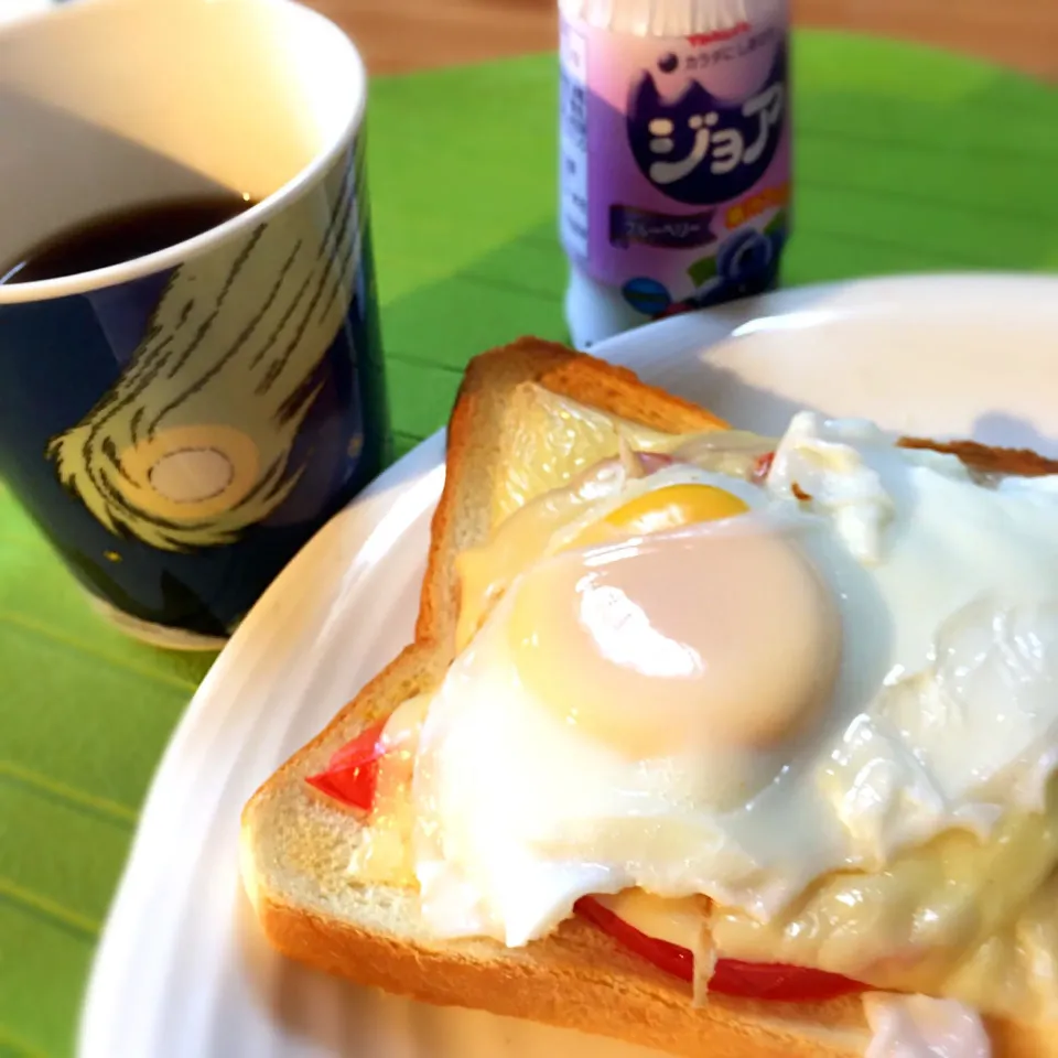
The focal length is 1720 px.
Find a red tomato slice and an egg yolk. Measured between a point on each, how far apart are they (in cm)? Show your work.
Red tomato slice: pixel (725, 969), depth ≈ 24.3 cm
Egg yolk: pixel (679, 641), depth ≈ 23.9 cm
Difference in the image plane ≈ 4.7 cm
Depth difference = 24.3 − 23.9 = 0.4 cm
Straight-line distance = √(difference in the image plane² + depth difference²) = √(4.7² + 0.4²) = 4.7 cm
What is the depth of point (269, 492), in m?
0.286
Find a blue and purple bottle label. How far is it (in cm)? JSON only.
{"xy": [677, 160], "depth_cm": 31.2}
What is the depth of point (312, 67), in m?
0.284
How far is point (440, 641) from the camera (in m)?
0.280
